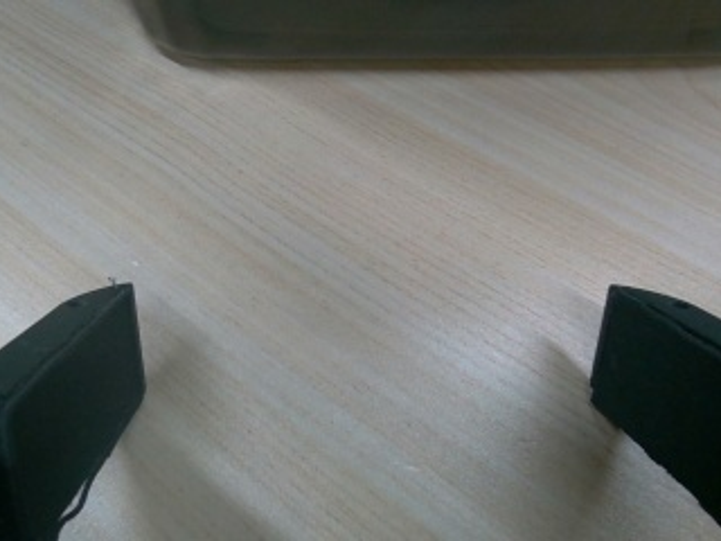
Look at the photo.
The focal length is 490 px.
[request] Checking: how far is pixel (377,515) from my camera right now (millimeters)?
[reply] 89 millimetres.
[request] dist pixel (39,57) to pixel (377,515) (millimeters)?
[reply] 153 millimetres.
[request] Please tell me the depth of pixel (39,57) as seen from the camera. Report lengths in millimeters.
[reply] 137 millimetres.
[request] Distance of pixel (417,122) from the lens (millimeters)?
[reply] 133 millimetres.
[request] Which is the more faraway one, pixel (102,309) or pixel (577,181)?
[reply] Pixel (577,181).
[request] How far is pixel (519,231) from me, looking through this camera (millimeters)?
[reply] 119 millimetres.
